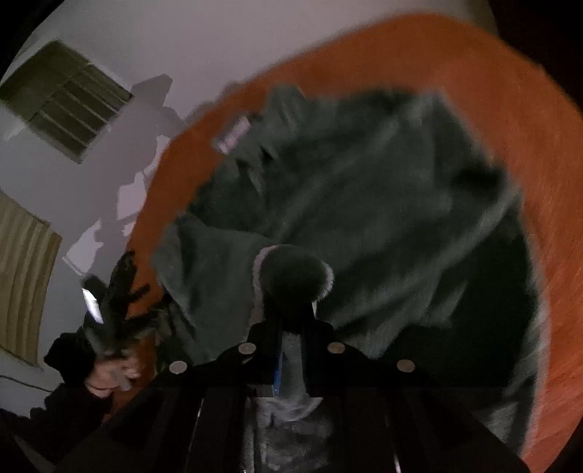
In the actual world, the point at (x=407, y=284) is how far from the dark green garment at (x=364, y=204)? approx. 3.4 inches
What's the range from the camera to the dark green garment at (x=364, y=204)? approx. 8.0 inches
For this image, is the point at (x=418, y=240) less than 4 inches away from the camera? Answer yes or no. no
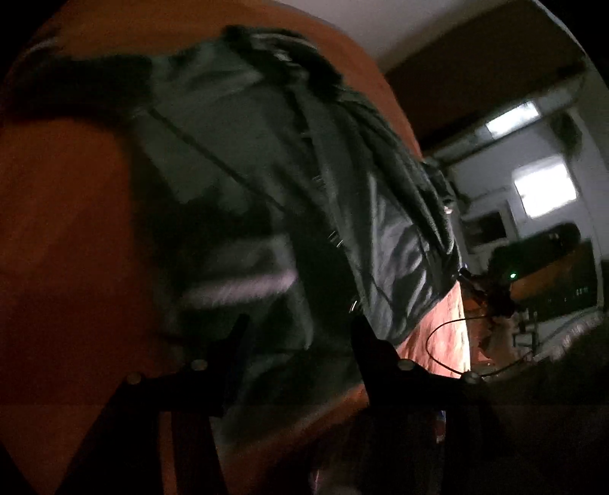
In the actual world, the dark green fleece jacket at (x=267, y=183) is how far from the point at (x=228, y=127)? approx. 3.3 inches
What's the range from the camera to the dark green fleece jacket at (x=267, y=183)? approx. 10.0 inches
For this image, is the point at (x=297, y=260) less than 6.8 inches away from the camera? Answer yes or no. no
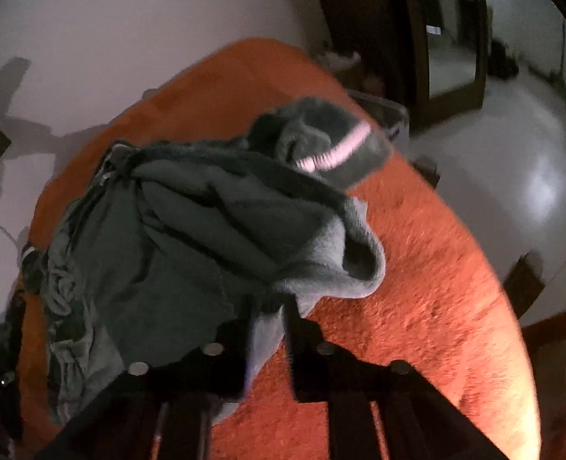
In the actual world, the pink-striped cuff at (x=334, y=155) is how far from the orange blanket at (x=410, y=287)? approx. 6.1 inches
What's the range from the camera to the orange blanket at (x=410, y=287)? approx. 7.5 inches
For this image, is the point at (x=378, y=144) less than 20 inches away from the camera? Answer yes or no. yes
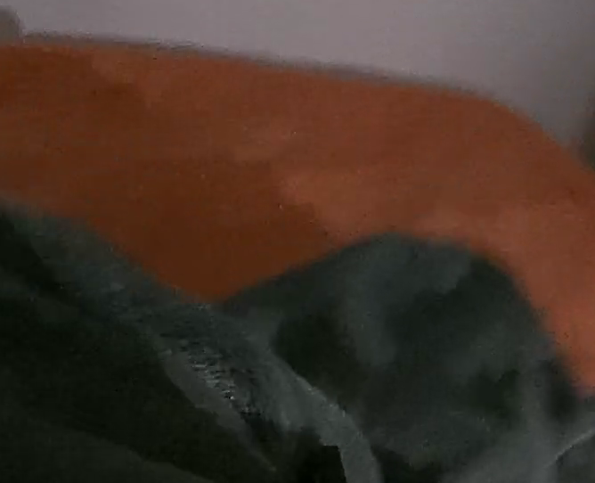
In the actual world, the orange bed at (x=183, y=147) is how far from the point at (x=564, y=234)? approx. 17.1 inches
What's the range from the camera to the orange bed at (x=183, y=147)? approx. 24.0 inches
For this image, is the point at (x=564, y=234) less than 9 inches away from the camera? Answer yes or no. no
